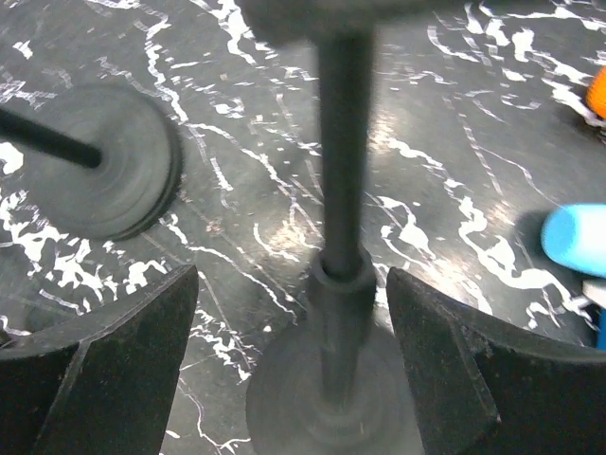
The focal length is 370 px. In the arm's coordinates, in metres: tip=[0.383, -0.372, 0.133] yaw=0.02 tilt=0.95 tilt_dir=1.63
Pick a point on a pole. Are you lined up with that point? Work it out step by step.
Pole: at (343, 171)
Spot straight below the gripper: (301, 268)
Error right in the picture ≈ 0.015 m
Error up in the picture ≈ 0.025 m
Picture right, in the arm's axes = (cos(yaw), sin(yaw)) = (cos(0.02), sin(0.02)) = (1.000, 0.020)
Picture up, in the arm's axes = (-sin(yaw), cos(yaw)) = (-0.020, 1.000)
Move = error right · picture right + error up · picture up = 0.015 · (1.000, 0.020) + 0.025 · (-0.020, 1.000) = (0.014, 0.025) m
New position = tip + move = (0.383, -0.372) + (0.014, 0.025) = (0.397, -0.347) m
Distance to move = √(0.014² + 0.025²) = 0.029 m
Lined up (within 0.02 m)? 0.029 ≥ 0.02, so no
